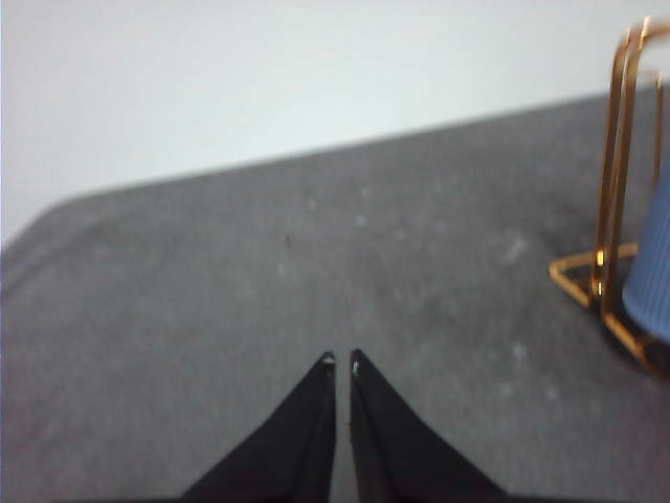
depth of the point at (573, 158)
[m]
0.531 m.
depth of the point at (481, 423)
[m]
0.257 m.
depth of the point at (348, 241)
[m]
0.453 m.
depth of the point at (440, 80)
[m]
0.681 m.
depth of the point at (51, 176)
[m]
0.683 m.
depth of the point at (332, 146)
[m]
0.709 m.
